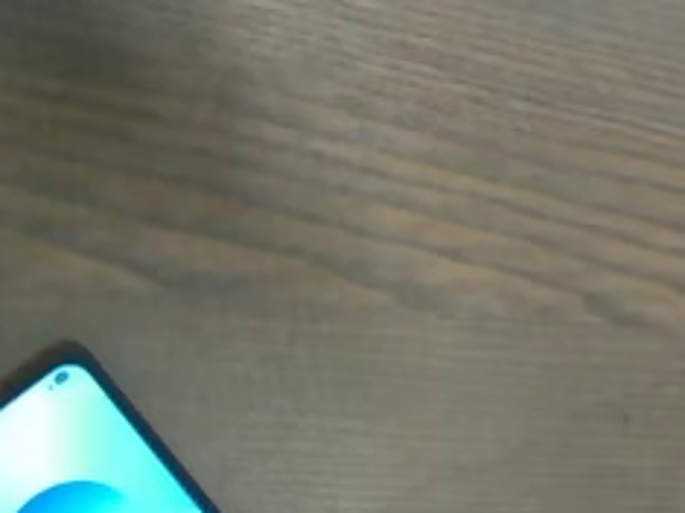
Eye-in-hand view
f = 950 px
- Depth reading at point (68, 269)?
a. 59.9 cm b. 15.4 cm c. 30.3 cm
- c.
- Please report the distance between the lens and point (558, 141).
a. 38.5 cm b. 70.2 cm c. 233.4 cm d. 128.0 cm
- a.
- Could you work out the distance between point (558, 141) and point (374, 103)?
a. 35.1 cm b. 8.0 cm c. 16.7 cm
- b.
- is the camera less than 60 cm away from point (374, 103)
a. No b. Yes
- b.
- At what distance from the camera does point (389, 85) appear?
a. 60.1 cm b. 36.5 cm
- b.
- How far back from the lens is point (365, 246)?
a. 8.0 cm b. 34.2 cm c. 16.6 cm
- b.
- the camera and point (511, 123) less than 80 cm apart?
a. Yes b. No
- a.
